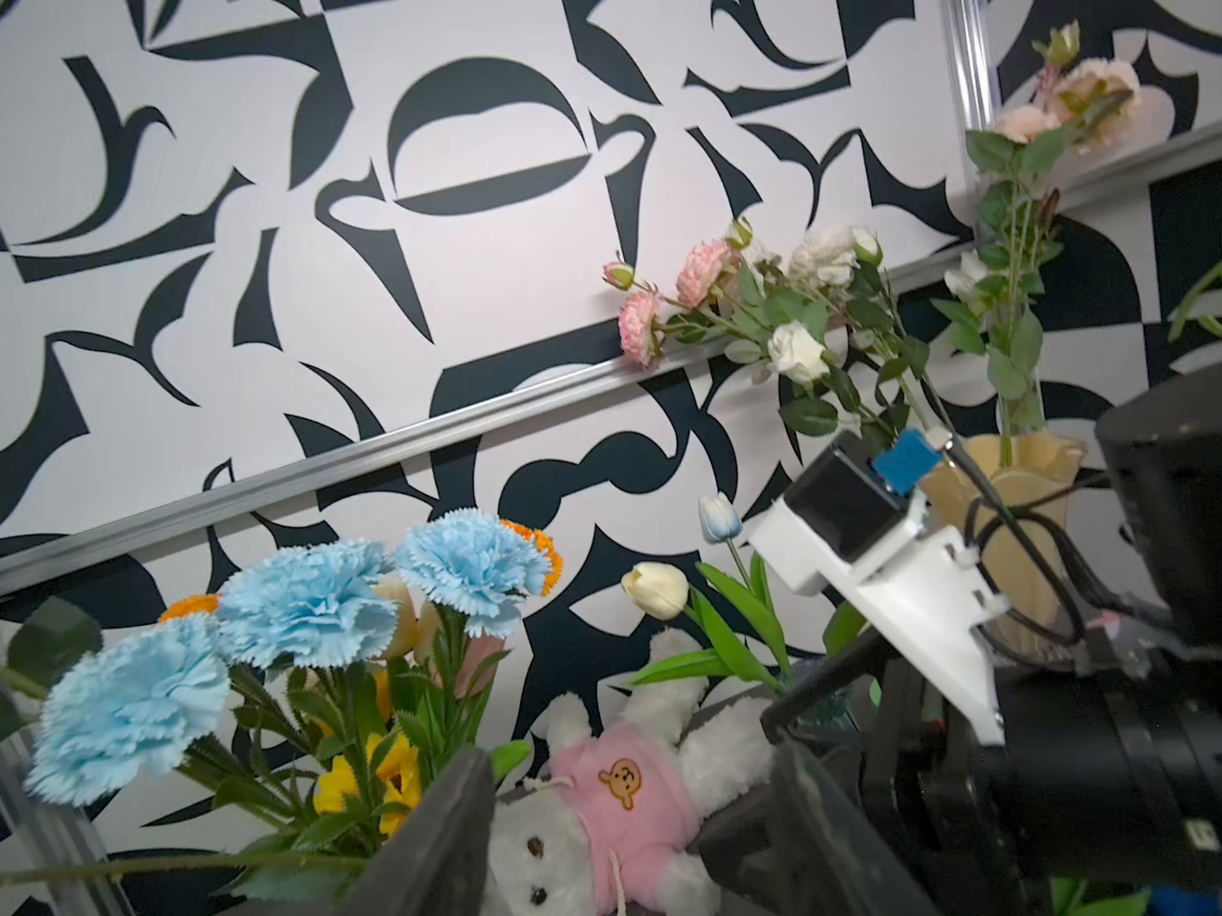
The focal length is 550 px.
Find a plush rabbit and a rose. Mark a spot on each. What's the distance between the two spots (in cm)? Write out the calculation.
Plush rabbit: pixel (587, 841), depth ≈ 44.1 cm
Rose: pixel (793, 347), depth ≈ 50.2 cm
Difference across the image ≈ 42.9 cm
Depth difference = 50.2 - 44.1 = 6.1 cm
Straight-line distance = sqrt(difference across the image^2 + depth difference^2) = sqrt(42.9^2 + 6.1^2) = 43.3 cm
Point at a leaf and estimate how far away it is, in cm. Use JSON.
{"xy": [56, 638], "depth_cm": 23.2}
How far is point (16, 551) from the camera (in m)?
0.52
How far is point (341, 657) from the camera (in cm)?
21.8
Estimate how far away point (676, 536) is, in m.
0.68
